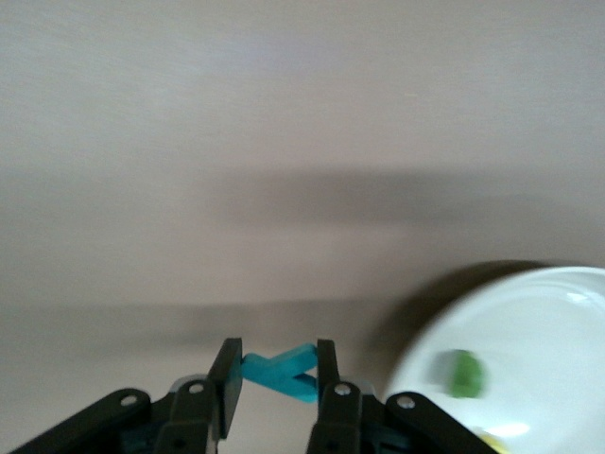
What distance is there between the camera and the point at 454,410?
9.53 inches

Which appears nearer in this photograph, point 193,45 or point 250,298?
point 193,45

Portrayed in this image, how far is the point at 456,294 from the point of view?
0.226 metres

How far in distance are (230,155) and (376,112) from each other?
0.082 metres

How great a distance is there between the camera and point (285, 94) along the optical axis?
7.48 inches

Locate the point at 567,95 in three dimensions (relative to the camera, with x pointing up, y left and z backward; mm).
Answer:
(74, -146, -201)

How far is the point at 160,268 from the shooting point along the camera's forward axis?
0.208m

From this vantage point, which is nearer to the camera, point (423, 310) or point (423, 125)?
point (423, 125)

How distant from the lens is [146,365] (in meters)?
0.223

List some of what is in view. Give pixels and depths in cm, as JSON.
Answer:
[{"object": "beige plate", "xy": [529, 323], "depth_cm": 23.0}]

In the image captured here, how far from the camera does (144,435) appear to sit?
104mm

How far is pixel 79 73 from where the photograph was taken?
0.181 m

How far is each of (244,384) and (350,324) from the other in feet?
0.254

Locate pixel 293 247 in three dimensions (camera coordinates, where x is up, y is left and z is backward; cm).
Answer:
(-1.1, 0.7, -21.1)

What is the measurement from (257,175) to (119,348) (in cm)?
13.4

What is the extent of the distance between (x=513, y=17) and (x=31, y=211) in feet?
0.904

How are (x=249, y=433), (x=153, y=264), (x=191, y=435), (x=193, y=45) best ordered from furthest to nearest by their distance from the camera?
(x=249, y=433)
(x=153, y=264)
(x=193, y=45)
(x=191, y=435)

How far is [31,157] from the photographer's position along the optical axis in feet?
0.618
